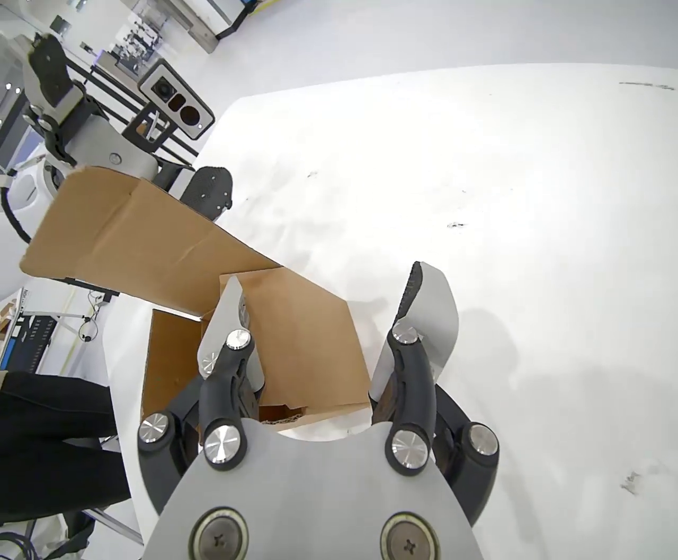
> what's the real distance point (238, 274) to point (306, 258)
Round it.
approx. 5 inches
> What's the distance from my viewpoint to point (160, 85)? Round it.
approx. 9 inches
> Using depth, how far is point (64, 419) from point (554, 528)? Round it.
approx. 35 inches
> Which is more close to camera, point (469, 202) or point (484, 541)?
point (484, 541)
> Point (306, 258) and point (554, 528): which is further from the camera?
point (306, 258)
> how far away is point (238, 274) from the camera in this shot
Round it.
approx. 5 inches
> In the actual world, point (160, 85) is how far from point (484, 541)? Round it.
approx. 15 inches
